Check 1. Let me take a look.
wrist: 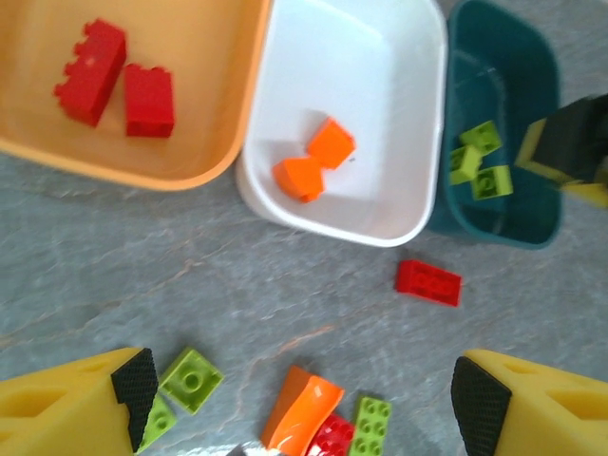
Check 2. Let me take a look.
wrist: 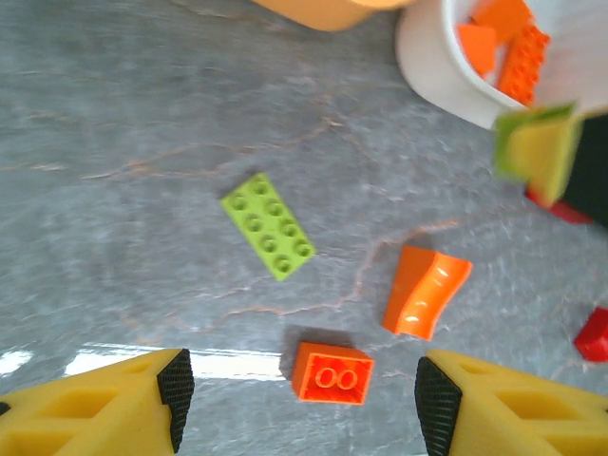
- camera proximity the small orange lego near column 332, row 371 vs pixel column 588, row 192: Pixel column 588, row 192
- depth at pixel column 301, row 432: 0.263 metres
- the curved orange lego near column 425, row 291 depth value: 0.261 metres
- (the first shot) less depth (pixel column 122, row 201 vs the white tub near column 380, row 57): Pixel column 122, row 201
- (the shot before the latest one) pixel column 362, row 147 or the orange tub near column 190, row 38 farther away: Pixel column 362, row 147
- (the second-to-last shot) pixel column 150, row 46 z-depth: 0.289 metres
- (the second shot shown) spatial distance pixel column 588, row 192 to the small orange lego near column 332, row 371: 0.173 metres
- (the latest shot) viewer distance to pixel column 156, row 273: 0.220 metres
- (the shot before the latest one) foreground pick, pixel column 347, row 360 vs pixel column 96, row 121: Pixel column 96, row 121
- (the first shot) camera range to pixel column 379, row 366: 0.346 metres
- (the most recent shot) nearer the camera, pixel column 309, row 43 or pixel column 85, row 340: Pixel column 85, row 340
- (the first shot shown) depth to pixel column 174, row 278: 0.280 metres
